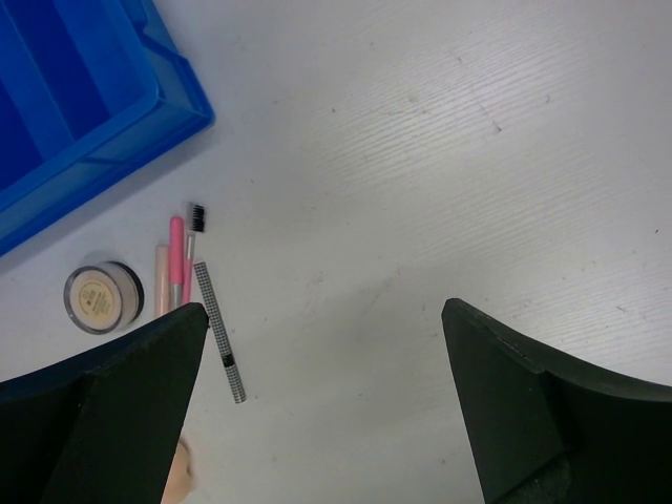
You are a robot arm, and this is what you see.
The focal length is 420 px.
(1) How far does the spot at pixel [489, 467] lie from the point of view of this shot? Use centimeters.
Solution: About 10.6 centimeters from the camera.
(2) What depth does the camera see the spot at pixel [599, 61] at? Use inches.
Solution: It's roughly 11.1 inches from the lens.
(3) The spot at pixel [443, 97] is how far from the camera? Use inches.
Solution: About 11.9 inches.
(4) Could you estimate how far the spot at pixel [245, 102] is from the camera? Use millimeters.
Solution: Close to 332 millimeters.
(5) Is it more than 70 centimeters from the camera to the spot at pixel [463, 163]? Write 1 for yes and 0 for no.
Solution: 0
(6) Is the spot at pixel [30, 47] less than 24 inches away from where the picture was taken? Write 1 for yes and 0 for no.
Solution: 1
